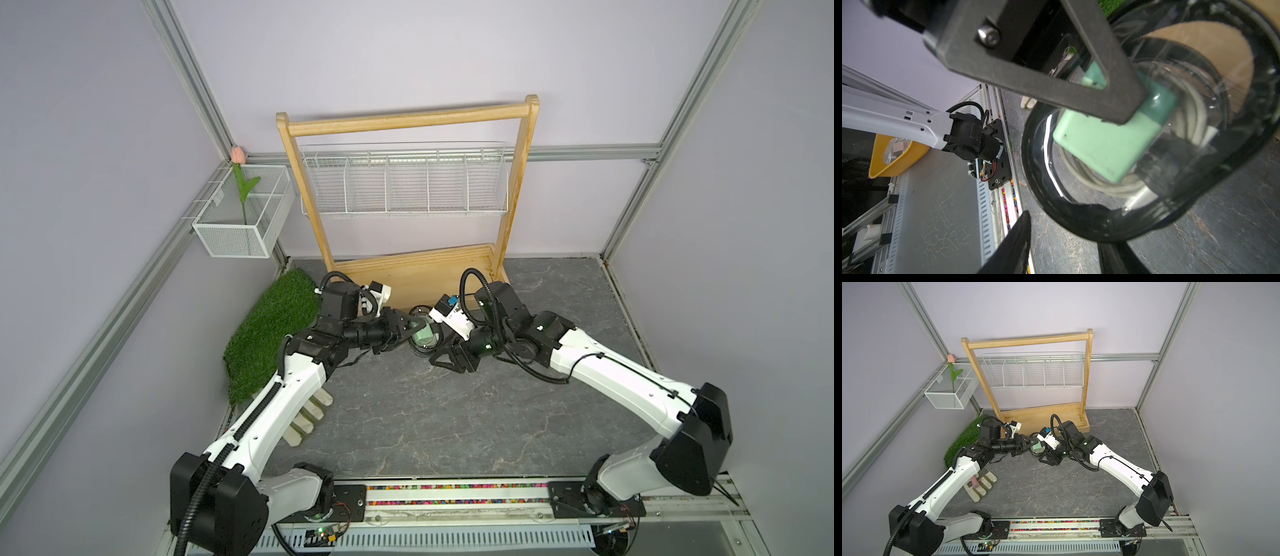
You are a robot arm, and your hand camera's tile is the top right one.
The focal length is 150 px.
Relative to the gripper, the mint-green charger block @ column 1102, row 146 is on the right.
